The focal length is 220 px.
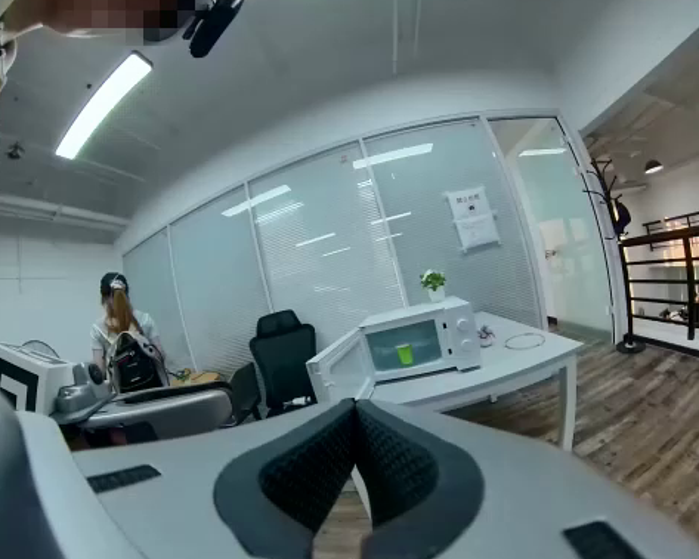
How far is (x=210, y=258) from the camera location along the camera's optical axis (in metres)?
2.071

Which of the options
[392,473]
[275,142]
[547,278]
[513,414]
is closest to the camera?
[392,473]

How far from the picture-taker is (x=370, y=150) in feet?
5.942

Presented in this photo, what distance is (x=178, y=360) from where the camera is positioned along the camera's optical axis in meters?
2.168

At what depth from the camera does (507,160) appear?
5.319 ft

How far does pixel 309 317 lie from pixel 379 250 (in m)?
0.810

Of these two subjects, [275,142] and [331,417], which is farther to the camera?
[275,142]

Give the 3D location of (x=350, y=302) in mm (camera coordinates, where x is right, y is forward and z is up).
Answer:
(12, 1815, -188)

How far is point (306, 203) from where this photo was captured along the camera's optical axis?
6.233ft

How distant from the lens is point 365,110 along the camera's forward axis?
1826 millimetres

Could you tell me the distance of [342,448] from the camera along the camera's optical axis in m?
0.092

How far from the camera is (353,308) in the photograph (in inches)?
71.27

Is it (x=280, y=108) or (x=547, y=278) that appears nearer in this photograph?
(x=547, y=278)

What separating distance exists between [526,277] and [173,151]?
161.40 inches

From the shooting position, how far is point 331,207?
1858 millimetres

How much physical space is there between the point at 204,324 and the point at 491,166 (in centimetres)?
313.9

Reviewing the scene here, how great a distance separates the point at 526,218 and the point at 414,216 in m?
0.981

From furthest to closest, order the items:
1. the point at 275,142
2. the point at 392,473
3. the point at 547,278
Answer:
the point at 275,142, the point at 547,278, the point at 392,473

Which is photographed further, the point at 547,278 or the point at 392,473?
the point at 547,278

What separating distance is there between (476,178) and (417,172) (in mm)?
510

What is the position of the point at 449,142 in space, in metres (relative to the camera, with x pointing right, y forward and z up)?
(0.874, 1.690, 1.206)

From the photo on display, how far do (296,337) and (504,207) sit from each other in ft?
6.698

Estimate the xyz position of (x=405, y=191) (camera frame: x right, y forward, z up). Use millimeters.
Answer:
(463, 1752, 731)
